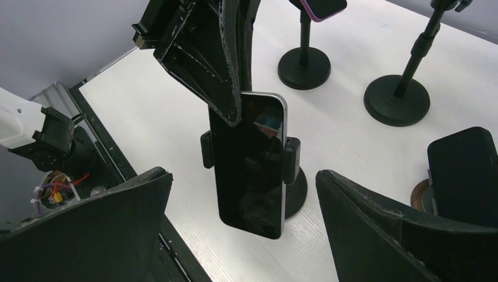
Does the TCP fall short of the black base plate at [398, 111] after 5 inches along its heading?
yes
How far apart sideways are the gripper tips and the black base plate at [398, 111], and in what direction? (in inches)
right 10.8 inches
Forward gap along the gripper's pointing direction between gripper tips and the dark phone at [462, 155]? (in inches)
about 4.4 inches
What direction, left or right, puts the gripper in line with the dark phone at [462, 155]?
right
